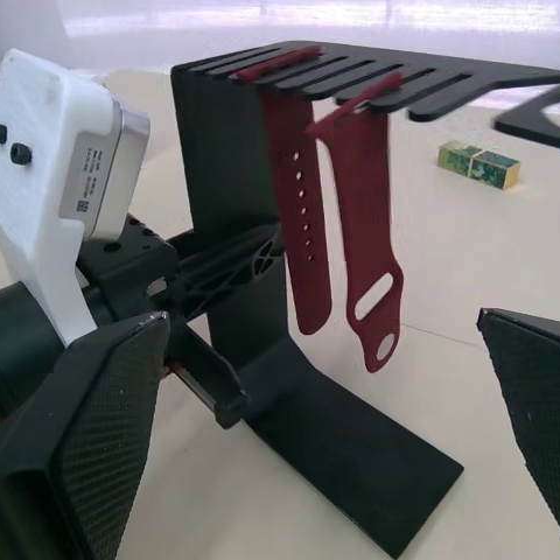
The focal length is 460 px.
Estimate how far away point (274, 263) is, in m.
0.203
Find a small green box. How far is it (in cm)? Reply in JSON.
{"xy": [473, 162], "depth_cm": 42.0}
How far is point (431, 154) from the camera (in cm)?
47.0
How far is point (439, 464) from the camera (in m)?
0.213
